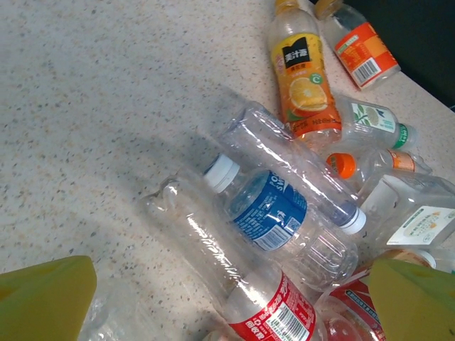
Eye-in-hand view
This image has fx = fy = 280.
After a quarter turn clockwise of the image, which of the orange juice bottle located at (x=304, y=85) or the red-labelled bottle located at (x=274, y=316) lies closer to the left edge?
the red-labelled bottle
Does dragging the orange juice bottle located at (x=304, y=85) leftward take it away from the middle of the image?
no
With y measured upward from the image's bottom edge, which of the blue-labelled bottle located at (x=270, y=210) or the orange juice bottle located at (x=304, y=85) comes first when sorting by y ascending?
the blue-labelled bottle
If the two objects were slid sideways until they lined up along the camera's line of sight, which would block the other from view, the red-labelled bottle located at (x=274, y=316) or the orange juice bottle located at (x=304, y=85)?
the red-labelled bottle
